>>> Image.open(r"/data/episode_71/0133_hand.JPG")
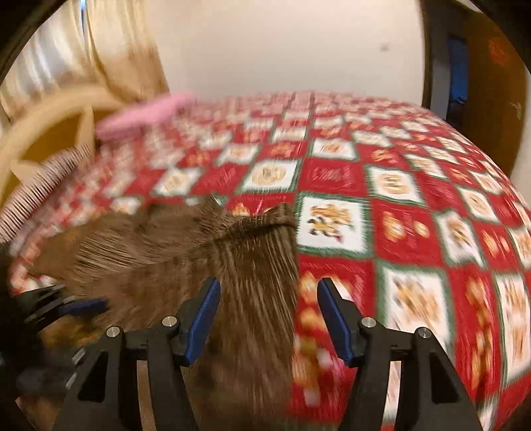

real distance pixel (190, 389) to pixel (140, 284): 13.3 cm.
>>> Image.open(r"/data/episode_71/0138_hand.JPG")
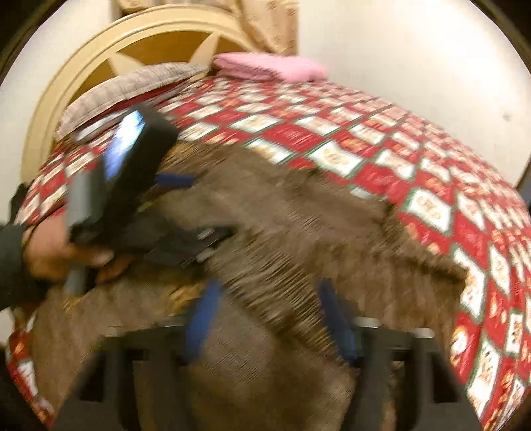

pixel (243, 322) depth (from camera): 14.6 cm.
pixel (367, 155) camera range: 32.3 cm.
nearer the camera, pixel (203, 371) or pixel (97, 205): Pixel (97, 205).
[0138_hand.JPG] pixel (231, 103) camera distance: 50.5 cm.
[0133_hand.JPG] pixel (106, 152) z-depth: 79.5 cm.
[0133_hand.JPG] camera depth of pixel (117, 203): 34.3 cm.
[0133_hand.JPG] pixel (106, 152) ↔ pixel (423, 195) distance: 129.4 cm.
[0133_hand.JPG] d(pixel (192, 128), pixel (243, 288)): 67.5 cm.
